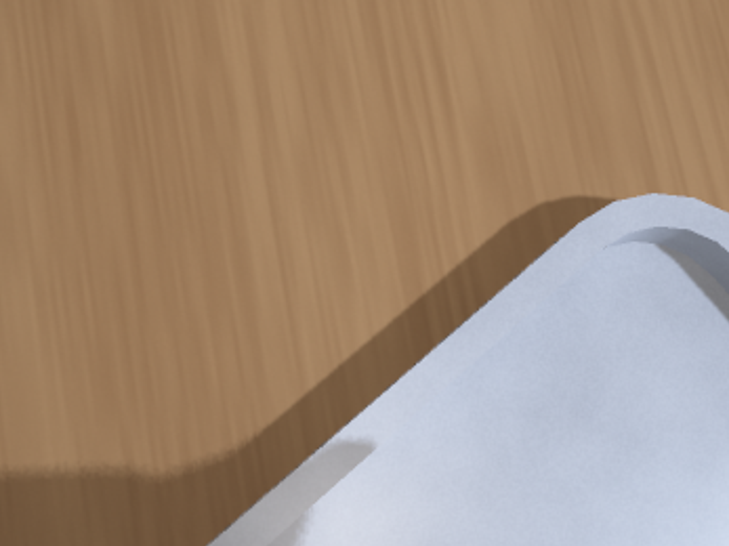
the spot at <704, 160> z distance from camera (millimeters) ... 235
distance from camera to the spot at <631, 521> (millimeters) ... 212
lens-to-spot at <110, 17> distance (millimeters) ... 226
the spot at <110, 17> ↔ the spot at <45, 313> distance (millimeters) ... 71
